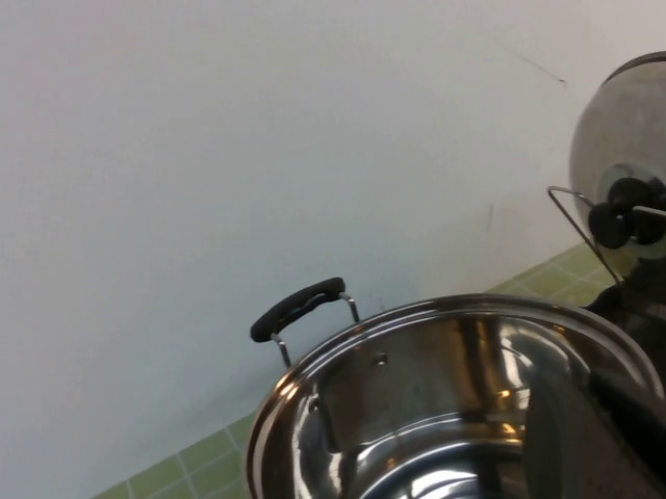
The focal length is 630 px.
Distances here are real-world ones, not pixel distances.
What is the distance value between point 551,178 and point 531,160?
3.9cm

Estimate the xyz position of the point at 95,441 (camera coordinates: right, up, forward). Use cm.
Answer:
(-21.1, -16.6, 57.3)

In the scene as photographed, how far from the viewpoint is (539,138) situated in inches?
26.24

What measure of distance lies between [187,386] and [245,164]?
0.217 m

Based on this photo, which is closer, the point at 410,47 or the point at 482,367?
the point at 482,367

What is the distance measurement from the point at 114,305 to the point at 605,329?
38.0 centimetres

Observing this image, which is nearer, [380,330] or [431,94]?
[380,330]

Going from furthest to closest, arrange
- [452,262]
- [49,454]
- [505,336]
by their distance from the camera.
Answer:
[452,262]
[49,454]
[505,336]

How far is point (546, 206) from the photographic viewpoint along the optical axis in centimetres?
70.5

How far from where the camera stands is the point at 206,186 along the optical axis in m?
0.532

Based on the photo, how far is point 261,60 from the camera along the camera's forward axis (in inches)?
20.31

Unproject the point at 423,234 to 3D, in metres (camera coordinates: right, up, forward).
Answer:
(0.097, 0.024, 0.648)

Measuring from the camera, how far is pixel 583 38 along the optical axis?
2.112ft

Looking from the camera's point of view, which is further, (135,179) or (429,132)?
(429,132)

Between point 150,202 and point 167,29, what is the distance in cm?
13.5

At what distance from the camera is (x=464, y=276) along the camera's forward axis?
691mm

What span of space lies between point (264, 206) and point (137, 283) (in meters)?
0.128

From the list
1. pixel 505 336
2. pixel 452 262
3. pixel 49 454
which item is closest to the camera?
pixel 505 336

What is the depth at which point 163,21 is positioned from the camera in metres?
0.476

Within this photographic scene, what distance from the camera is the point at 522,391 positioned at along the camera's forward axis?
0.448m

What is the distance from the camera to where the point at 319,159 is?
568 mm

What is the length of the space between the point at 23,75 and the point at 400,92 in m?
0.311

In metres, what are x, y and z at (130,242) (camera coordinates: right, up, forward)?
(-0.164, 0.013, 0.521)
